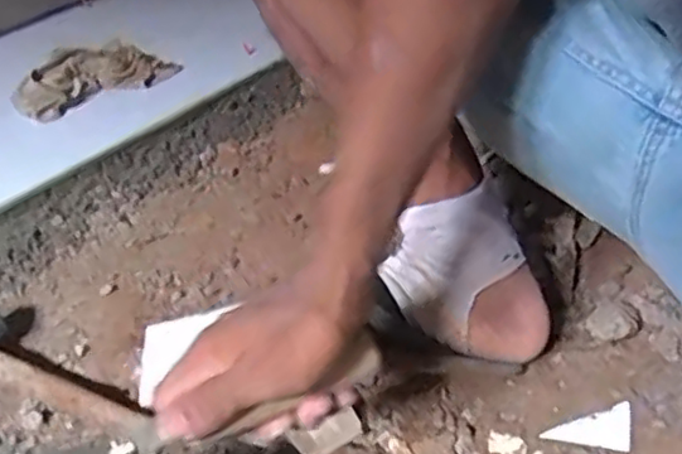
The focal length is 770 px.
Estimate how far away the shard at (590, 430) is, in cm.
60.5
